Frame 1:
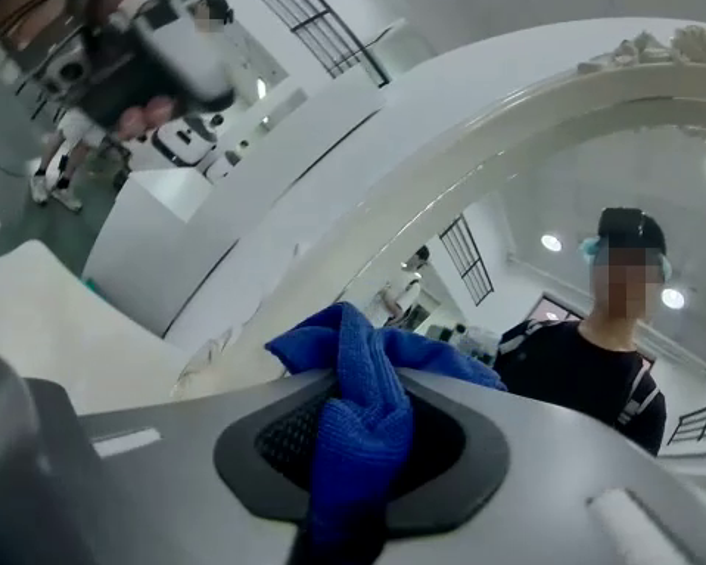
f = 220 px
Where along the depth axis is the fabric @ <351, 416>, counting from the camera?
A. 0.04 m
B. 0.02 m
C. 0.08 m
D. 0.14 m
C. 0.08 m
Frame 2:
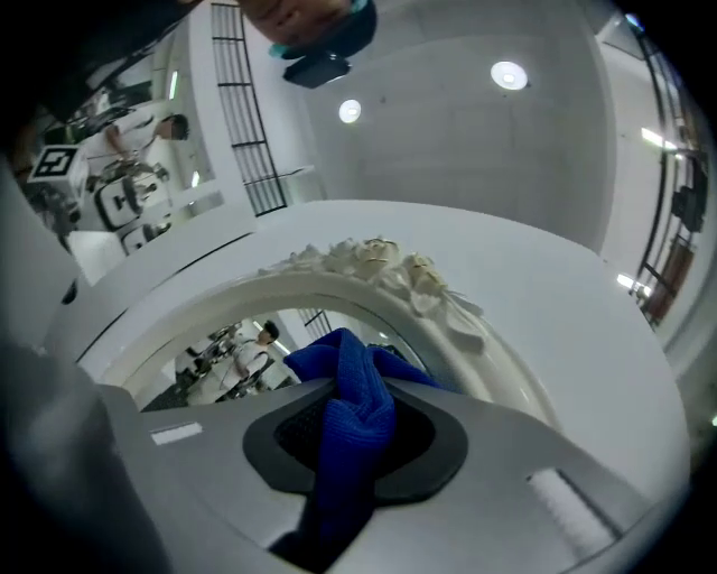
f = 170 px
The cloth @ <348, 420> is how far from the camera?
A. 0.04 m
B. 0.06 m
B. 0.06 m
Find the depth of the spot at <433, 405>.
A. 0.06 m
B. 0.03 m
A. 0.06 m
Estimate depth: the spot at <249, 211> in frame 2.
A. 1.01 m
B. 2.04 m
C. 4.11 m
A. 1.01 m
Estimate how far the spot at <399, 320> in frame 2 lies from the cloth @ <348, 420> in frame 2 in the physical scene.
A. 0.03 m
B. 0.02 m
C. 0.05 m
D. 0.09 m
D. 0.09 m
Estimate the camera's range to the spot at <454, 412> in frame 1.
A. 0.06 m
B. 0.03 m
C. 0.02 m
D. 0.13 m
A. 0.06 m
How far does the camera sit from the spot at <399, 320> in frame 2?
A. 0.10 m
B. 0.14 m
B. 0.14 m
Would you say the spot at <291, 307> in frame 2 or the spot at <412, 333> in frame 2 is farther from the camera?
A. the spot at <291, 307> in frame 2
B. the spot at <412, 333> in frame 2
A. the spot at <291, 307> in frame 2
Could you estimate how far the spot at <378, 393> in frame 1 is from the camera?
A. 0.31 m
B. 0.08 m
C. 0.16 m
B. 0.08 m
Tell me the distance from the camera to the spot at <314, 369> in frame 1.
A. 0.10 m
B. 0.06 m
A. 0.10 m
